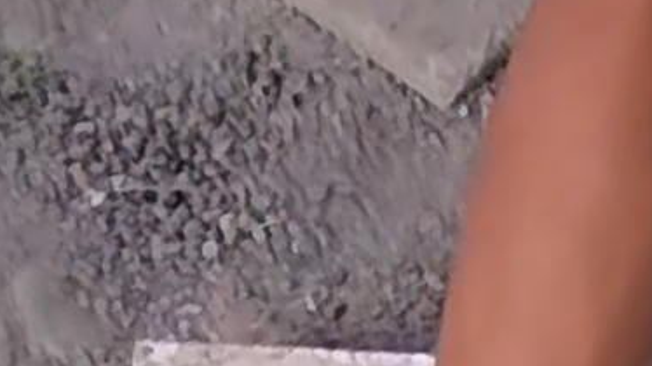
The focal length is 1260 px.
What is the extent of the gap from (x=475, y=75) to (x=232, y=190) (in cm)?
16.2

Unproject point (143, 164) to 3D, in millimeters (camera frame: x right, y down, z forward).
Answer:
(-113, -12, 795)

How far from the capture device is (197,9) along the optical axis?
2.770 feet

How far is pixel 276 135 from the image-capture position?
0.783 metres

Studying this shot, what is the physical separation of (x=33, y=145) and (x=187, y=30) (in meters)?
0.124

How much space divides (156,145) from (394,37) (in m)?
0.169

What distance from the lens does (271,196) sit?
0.758 metres

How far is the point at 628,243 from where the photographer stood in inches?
14.52

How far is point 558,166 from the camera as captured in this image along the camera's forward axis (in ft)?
1.189

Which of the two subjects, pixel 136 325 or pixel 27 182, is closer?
pixel 136 325

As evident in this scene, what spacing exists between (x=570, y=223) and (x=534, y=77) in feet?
0.146

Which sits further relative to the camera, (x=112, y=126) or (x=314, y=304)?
(x=112, y=126)

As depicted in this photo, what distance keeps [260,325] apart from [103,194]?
14.8 centimetres

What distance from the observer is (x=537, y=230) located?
0.366 metres

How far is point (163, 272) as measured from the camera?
72.8 centimetres

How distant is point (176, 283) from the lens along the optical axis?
0.720 m

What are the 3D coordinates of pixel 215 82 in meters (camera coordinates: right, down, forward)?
(-0.072, -0.065, 0.822)

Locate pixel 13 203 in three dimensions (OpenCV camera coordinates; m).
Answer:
(-0.187, 0.011, 0.773)

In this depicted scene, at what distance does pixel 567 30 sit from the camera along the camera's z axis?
14.37 inches

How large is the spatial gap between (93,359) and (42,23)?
0.313 meters
